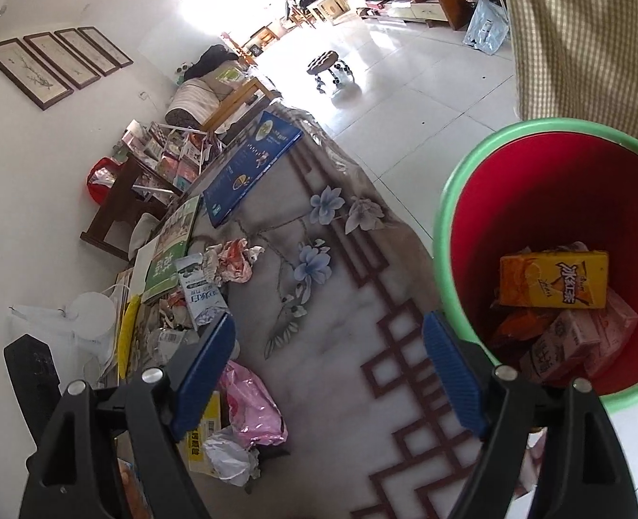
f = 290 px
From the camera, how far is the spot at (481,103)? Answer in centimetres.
Maybe 121.0cm.

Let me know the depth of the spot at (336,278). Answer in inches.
Estimated at 12.8in.

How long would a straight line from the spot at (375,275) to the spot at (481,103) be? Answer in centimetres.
146.9cm or so.

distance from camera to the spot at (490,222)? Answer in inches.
Around 10.0in.

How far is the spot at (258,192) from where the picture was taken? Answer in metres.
Looks like 0.517m.

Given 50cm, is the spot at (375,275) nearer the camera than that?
yes

